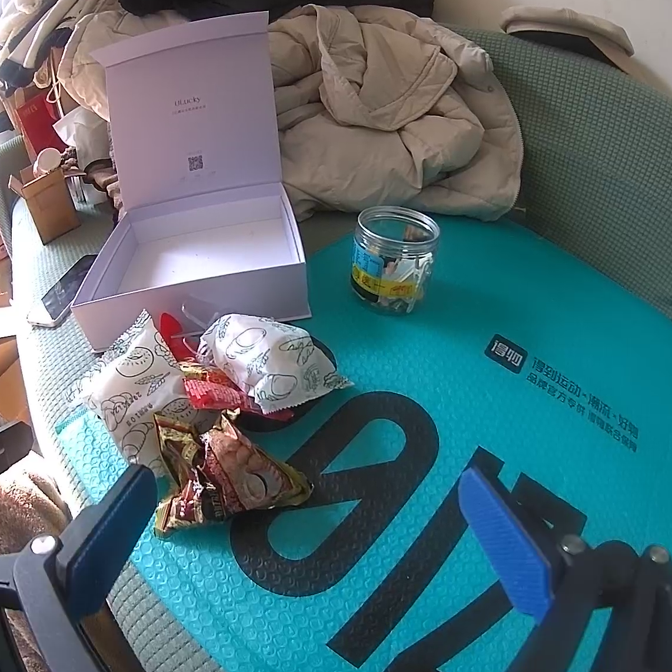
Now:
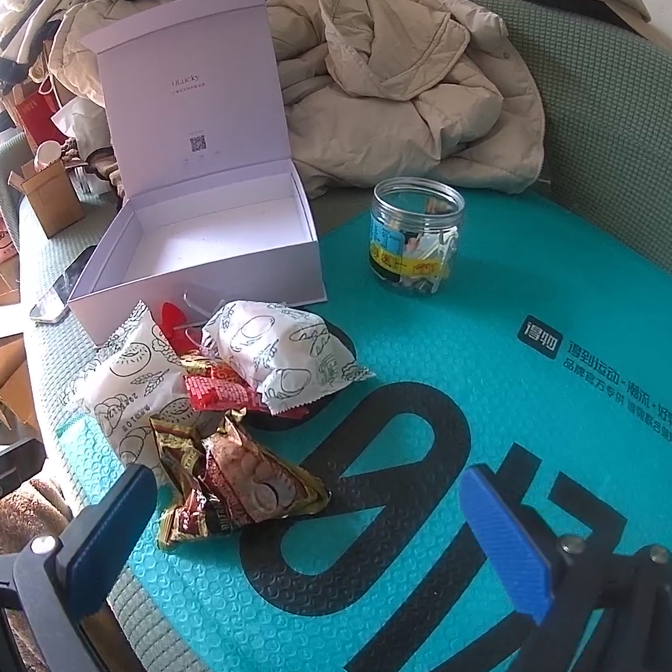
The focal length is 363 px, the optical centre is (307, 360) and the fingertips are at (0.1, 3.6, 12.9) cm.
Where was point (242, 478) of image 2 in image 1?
[236, 468]
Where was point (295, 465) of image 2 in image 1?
[282, 461]
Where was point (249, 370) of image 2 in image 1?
[242, 375]
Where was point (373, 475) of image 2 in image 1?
[350, 472]
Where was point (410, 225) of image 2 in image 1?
[389, 251]
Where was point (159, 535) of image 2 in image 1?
[156, 523]
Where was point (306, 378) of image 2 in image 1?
[293, 384]
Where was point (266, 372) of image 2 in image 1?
[259, 377]
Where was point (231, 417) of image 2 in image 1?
[227, 415]
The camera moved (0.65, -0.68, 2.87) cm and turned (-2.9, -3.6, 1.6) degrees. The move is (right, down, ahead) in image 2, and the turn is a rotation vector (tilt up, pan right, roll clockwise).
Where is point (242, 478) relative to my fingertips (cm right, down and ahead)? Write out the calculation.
In image 1: (236, 468)
Lens distortion: small
Without the rotation = (236, 468) rotated by (2.9, 3.6, -1.6) degrees = (263, 449)
Disparity in y = 449 − 478 = -29 px
Pixels from centre = 449 − 360 = 89 px
Depth = (focal length × move down − pixels from centre × move ahead) / disparity = (363 × (-0.68) − 89 × 2.87) / (-29) = (-246.84 − 255.43) / (-29) = -502.27 / (-29) = 17.3 cm
Right of the camera ≈ -3.3 cm
Down from the camera ≈ 5.9 cm
Offset = (right, down, depth) − fingertips = (-3.3, 5.9, 17.3) − (0.1, 3.6, 12.9) = (-3.4, 2.3, 4.4) cm
Between the fingers? no
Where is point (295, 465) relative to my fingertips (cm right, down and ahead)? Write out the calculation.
In image 1: (282, 461)
Lens distortion: small
Without the rotation = (282, 461) rotated by (2.9, 3.6, -1.6) degrees = (308, 442)
Disparity in y = 442 − 465 = -23 px
Pixels from centre = 442 − 360 = 82 px
Depth = (focal length × move down − pixels from centre × move ahead) / disparity = (363 × (-0.68) − 82 × 2.87) / (-23) = (-246.84 − 235.34) / (-23) = -482.18 / (-23) = 21.0 cm
Right of the camera ≈ -0.7 cm
Down from the camera ≈ 6.3 cm
Offset = (right, down, depth) − fingertips = (-0.7, 6.3, 21.0) − (0.1, 3.6, 12.9) = (-0.8, 2.7, 8.1) cm
Between the fingers? no
